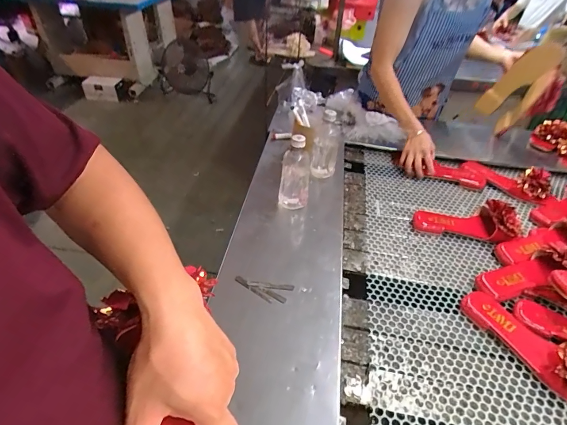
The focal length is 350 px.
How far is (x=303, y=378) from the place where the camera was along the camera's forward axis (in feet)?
1.737

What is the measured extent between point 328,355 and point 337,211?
1.203ft

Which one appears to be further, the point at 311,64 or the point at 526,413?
the point at 311,64

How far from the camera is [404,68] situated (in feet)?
3.591

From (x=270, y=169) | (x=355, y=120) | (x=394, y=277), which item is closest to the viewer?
(x=394, y=277)

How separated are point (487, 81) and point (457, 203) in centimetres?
99.3

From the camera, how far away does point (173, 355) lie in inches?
10.88

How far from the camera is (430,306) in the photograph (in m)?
0.677

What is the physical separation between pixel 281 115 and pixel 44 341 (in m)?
1.121

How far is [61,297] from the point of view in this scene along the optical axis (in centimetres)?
25.0

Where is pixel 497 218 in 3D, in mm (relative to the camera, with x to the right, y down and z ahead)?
(492, 14, 806)

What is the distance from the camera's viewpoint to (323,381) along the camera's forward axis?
523 millimetres

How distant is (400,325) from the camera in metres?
0.642

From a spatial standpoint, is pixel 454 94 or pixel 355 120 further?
pixel 454 94

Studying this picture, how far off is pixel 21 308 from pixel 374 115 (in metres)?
1.199

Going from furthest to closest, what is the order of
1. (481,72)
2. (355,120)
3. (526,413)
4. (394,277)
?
(481,72) → (355,120) → (394,277) → (526,413)

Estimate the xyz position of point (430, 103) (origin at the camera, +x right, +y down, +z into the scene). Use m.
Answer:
(0.499, -0.370, 1.189)

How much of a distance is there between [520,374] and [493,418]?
0.101m

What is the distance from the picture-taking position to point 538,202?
3.072 feet

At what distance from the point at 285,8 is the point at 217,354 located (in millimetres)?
1821

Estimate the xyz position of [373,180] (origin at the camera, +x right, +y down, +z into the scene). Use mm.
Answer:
(261, -94, 1009)

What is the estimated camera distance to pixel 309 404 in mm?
504

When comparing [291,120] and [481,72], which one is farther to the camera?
[481,72]
